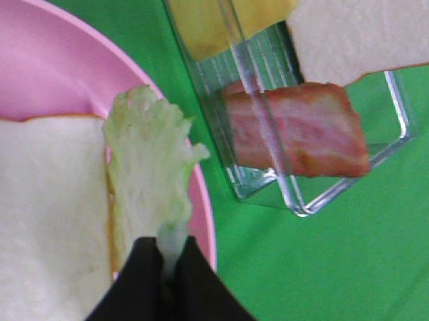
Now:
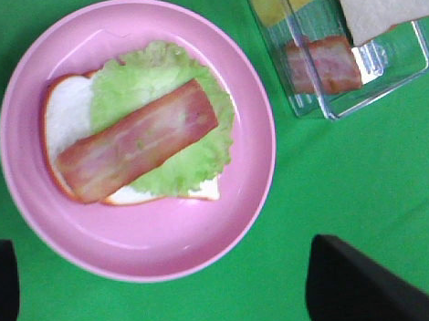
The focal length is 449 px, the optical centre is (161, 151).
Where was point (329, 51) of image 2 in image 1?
[305, 107]
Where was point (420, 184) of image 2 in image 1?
[383, 287]
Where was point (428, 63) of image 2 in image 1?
[405, 130]
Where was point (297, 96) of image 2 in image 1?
[238, 167]
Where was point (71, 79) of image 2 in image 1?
out of view
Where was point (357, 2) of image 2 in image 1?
[316, 39]
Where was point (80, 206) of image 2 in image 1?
out of view
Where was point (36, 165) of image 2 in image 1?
out of view
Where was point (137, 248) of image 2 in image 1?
out of view
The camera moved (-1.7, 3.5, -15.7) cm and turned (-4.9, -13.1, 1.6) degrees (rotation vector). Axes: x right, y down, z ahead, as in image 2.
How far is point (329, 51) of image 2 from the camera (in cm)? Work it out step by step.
Match in image 1: (305, 107)
Lens distortion: small
Corrected for the turn = (305, 107) rotated by (4.9, 13.1, -1.6) degrees = (430, 54)
Shift in x = 430 - 329 = 101 px
Pixels from centre = 430 - 161 = 269 px
Depth = (focal length * move right - pixels from centre * move ahead) / shift = (449 * (-1.7) - 269 * (-15.7)) / 101 = (-763.3 - (-4223.3)) / 101 = 3460 / 101 = 34.3 cm
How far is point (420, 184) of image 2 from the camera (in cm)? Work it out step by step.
Match in image 1: (383, 287)
Lens distortion: small
Corrected for the turn = (383, 287) rotated by (4.9, 13.1, -1.6) degrees = (526, 255)
Shift in x = 526 - 420 = 106 px
Pixels from centre = 526 - 161 = 365 px
Depth = (focal length * move right - pixels from centre * move ahead) / shift = (449 * (-1.7) - 365 * (-15.7)) / 106 = (-763.3 - (-5730.5)) / 106 = 4967.2 / 106 = 46.9 cm
